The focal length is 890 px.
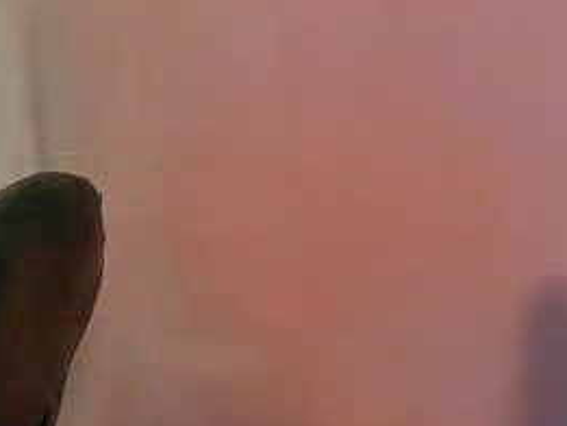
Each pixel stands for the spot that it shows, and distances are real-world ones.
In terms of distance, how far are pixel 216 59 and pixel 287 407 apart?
0.233 ft

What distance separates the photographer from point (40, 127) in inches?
10.56

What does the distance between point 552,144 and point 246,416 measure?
0.234ft

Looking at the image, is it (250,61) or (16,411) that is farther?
(250,61)

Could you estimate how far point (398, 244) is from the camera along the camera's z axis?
0.150 meters

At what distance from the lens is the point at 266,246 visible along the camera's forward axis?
15.4cm

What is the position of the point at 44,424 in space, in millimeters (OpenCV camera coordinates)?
(-24, 21, 91)

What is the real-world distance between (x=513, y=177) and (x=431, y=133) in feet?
0.054

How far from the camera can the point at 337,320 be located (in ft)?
0.481

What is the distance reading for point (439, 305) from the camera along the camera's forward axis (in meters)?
0.146

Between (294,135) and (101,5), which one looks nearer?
(294,135)

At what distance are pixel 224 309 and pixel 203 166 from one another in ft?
0.096

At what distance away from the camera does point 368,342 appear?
5.69 inches

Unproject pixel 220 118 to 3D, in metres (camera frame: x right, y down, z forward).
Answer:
(-0.012, -0.018, 0.170)

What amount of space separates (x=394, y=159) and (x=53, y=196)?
0.074 meters

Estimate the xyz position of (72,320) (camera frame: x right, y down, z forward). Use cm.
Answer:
(-2.3, 1.2, 10.0)

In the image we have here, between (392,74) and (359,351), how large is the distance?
5.2 cm

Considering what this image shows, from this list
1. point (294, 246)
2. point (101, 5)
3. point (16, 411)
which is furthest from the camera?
point (101, 5)

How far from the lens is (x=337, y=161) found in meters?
0.158

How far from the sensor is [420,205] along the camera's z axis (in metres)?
0.152

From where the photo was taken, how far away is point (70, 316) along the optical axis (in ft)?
0.324

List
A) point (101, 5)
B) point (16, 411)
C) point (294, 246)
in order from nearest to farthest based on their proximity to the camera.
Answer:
point (16, 411)
point (294, 246)
point (101, 5)
